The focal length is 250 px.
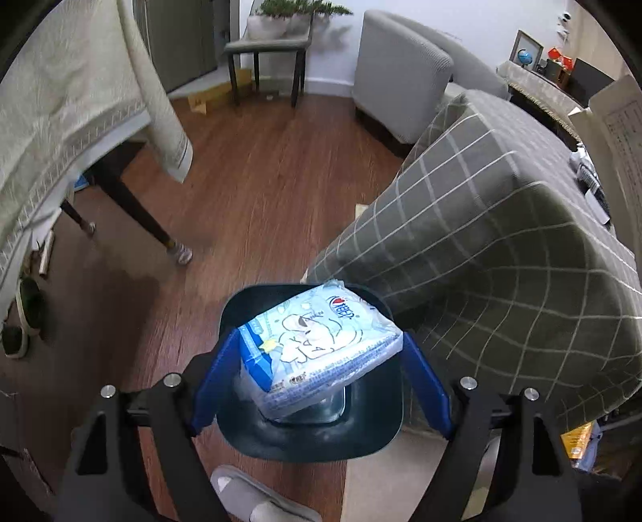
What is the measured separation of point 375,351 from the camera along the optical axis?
10.1 cm

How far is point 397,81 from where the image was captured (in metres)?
0.743

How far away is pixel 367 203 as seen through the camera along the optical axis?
0.817m

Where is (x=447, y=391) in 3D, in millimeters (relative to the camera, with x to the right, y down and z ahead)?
(43, 42, 67)

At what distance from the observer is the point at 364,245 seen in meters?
0.290

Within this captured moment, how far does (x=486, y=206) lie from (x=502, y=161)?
3.9cm

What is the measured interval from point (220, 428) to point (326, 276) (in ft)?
0.862

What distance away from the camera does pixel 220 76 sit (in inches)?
61.66

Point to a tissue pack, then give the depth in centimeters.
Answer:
(321, 345), 10.1 centimeters

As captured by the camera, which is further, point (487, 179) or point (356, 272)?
point (356, 272)

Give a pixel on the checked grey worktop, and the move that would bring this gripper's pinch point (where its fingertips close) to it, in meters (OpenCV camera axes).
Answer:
[502, 261], offset (0.164, -0.039, 0.046)

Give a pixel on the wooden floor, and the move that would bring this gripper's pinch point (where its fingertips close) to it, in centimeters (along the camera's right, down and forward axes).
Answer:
(261, 181), offset (-20.7, -34.0, 70.3)

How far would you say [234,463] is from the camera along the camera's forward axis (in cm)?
40.4

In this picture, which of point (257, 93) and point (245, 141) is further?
point (257, 93)

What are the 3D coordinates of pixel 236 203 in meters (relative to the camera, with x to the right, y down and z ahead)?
(-0.272, -0.209, 0.768)

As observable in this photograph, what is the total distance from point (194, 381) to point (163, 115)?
41.8 cm

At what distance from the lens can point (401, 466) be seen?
0.406 metres

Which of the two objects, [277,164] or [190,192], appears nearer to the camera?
[190,192]

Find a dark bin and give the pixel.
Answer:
(309, 434)

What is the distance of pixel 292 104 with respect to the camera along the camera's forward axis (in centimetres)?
106.7

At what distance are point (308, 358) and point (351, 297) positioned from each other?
0.041 m
